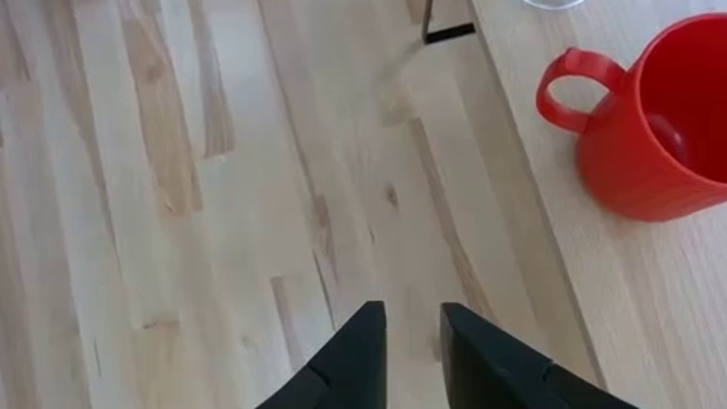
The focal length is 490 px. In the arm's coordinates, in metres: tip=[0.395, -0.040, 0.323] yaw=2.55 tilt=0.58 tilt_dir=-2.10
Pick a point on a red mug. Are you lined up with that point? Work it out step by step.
Red mug: at (702, 130)
Spot straight below the gripper: (406, 340)
Error right in the image ≈ 0.168 m
Error up in the image ≈ 0.115 m
Image right, in the arm's axes = (cos(yaw), sin(yaw)) = (cos(2.55), sin(2.55)) = (-0.830, 0.558)
Image up, in the arm's axes = (-sin(yaw), cos(yaw)) = (-0.558, -0.830)
Move = error right × image right + error up × image up = 0.168 × (-0.830, 0.558) + 0.115 × (-0.558, -0.830) = (-0.204, -0.002) m
New position = tip + move = (0.395, -0.040) + (-0.204, -0.002) = (0.191, -0.042) m
Distance to move = √((-0.204)² + (-0.002)²) = 0.204 m
Lined up (within 0.02 m)? 0.204 ≥ 0.02, so no
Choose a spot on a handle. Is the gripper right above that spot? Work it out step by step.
Handle: at (579, 62)
Spot straight below the gripper: (406, 340)
Error right in the image ≈ 0.082 m
Error up in the image ≈ 0.130 m
Image right, in the arm's axes = (cos(yaw), sin(yaw)) = (cos(2.55), sin(2.55)) = (-0.830, 0.558)
Image up, in the arm's axes = (-sin(yaw), cos(yaw)) = (-0.558, -0.830)
Move = error right × image right + error up × image up = 0.082 × (-0.830, 0.558) + 0.130 × (-0.558, -0.830) = (-0.141, -0.062) m
New position = tip + move = (0.395, -0.040) + (-0.141, -0.062) = (0.254, -0.102) m
Distance to move = √((-0.141)² + (-0.062)²) = 0.154 m
Lined up (within 0.02 m)? 0.154 ≥ 0.02, so no
